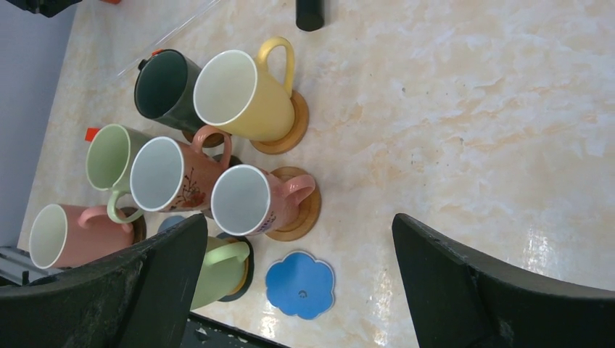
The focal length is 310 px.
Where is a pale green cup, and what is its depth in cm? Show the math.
Location: (118, 141)
Opposite edges: (111, 218), (121, 125)
Size in the image = √((121 - 111)² + (218 - 125)²) = 94 px
Real size ≈ 12.0 cm
Depth = focal length · real size / size in the image = 310 · 12.0 / 94 = 39.6 cm
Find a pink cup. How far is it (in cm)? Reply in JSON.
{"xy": [250, 203], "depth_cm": 34.7}
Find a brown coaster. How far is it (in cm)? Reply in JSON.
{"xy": [272, 148], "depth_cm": 40.0}
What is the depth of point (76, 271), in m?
0.08
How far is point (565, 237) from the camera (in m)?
0.27
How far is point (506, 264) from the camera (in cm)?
8.8
